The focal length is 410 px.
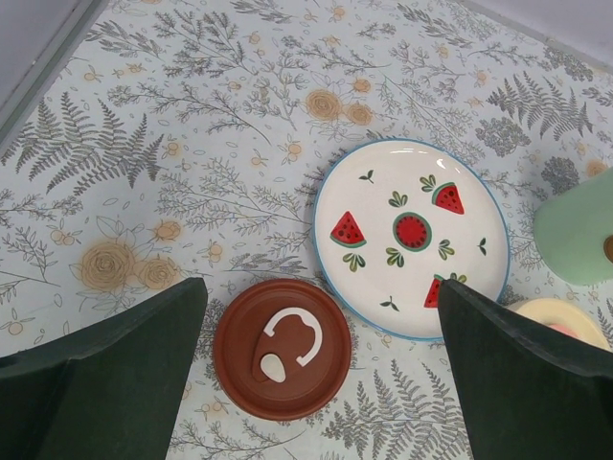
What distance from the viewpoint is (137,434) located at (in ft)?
0.322

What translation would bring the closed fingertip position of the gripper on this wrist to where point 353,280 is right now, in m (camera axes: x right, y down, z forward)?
(0.038, 0.026, 0.227)

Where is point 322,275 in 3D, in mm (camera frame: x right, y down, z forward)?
(15, 42, 381)

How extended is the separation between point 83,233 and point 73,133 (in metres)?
0.097

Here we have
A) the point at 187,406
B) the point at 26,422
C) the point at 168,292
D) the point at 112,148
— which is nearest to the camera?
the point at 26,422

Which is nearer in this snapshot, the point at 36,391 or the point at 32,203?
the point at 36,391

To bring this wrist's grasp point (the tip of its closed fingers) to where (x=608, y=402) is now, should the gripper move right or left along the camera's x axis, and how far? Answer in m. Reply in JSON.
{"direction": "right", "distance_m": 0.038}

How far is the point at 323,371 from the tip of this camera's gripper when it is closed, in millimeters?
213

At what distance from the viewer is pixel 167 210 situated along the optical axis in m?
0.375

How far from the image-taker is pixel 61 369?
0.072 meters

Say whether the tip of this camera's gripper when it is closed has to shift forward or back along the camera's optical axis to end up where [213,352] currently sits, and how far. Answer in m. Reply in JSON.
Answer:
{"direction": "forward", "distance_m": 0.183}

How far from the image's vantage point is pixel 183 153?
0.396 m

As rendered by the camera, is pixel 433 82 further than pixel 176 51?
Yes

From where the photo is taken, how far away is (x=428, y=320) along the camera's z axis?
377mm

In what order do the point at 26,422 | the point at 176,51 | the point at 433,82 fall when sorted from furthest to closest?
the point at 433,82
the point at 176,51
the point at 26,422

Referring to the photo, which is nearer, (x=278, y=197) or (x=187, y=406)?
(x=187, y=406)

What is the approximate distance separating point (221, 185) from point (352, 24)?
265 mm

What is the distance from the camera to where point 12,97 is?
39.4cm

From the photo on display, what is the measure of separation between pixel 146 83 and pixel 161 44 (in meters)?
0.051

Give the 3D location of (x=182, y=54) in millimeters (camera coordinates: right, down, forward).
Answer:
(-127, -181, 432)

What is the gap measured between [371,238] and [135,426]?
31.7cm

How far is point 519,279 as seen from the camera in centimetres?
42.1

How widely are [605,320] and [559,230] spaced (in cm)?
11.8

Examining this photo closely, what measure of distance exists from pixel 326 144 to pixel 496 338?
13.90 inches

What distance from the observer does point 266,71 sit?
1.460ft

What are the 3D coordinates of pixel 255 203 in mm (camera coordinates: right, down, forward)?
(-48, -25, 393)

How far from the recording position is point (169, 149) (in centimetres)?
39.5
